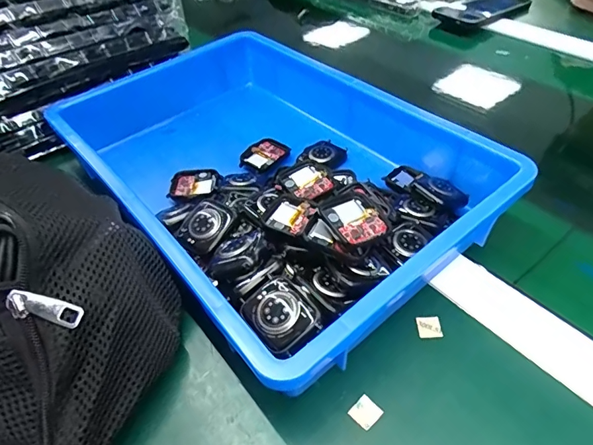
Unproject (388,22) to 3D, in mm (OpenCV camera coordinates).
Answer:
(163, -354, 761)

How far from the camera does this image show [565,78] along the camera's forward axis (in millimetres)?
1010

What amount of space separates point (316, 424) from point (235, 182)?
0.691 feet

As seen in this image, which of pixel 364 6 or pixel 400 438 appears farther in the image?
pixel 364 6

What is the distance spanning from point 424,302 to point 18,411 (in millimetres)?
257

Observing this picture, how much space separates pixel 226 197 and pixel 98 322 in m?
0.156

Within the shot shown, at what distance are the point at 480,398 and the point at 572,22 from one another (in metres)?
0.672

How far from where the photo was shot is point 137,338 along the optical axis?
26.1cm

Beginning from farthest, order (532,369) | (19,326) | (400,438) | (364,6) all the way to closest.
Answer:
(364,6), (532,369), (400,438), (19,326)

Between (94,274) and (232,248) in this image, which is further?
(232,248)

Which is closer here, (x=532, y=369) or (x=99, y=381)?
(x=99, y=381)

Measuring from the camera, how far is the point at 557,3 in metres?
0.711

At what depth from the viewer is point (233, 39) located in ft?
1.618

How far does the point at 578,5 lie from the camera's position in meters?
0.681

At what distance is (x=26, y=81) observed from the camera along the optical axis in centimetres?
41.4

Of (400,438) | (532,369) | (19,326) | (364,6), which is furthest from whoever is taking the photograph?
(364,6)

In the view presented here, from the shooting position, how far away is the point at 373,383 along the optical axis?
0.273 m

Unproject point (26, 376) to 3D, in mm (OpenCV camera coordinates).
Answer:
(-142, 81, 227)

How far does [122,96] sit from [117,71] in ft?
0.122

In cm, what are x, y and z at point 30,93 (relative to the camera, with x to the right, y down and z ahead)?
(-26.2, -12.6, 42.3)

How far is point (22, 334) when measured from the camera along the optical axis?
0.731 ft

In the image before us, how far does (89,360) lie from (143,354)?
3.3 cm

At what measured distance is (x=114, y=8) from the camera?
1.513ft
